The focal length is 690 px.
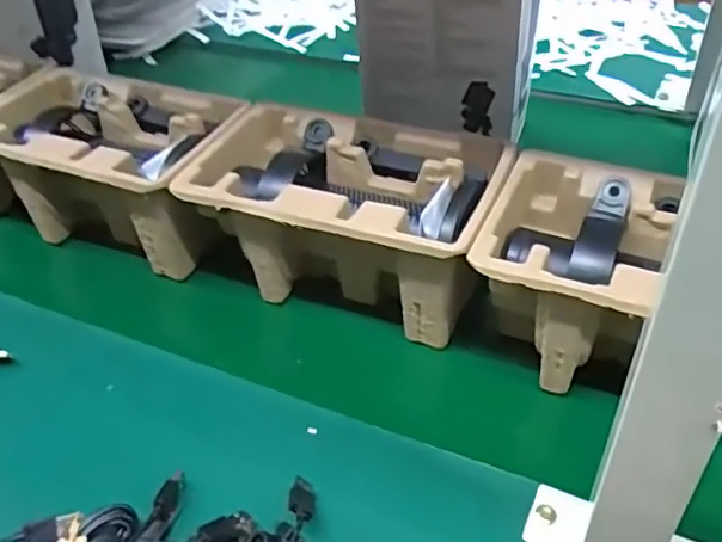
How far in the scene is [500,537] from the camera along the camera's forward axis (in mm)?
399

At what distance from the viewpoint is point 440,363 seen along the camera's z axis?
534 millimetres

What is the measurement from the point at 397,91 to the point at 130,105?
24.6cm

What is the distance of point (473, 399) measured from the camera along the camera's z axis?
0.528m

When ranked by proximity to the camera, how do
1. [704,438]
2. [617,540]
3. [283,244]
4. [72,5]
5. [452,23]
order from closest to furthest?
[704,438] → [617,540] → [283,244] → [452,23] → [72,5]

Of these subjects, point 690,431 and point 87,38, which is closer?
point 690,431

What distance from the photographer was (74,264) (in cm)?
65.3

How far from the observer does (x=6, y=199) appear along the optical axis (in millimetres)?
646

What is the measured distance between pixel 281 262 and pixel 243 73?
0.499 m

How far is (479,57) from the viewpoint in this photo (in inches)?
24.44

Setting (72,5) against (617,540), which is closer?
(617,540)

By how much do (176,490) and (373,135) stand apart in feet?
1.001

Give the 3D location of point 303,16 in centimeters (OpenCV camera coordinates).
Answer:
(-8.6, -37.6, 101.9)

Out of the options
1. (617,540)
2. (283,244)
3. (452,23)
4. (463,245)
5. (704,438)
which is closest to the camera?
(704,438)

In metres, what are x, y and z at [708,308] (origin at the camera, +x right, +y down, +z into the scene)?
(0.125, 0.014, 0.251)

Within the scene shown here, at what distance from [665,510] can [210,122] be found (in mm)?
440

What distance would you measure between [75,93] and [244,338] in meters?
0.277

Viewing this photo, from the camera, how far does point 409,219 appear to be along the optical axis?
0.470 meters

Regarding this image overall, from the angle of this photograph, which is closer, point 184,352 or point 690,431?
point 690,431

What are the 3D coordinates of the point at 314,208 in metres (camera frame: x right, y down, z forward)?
(-0.031, -0.043, 0.470)

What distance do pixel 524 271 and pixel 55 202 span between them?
1.327 ft

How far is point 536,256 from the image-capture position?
426 mm

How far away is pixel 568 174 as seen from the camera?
49.3cm
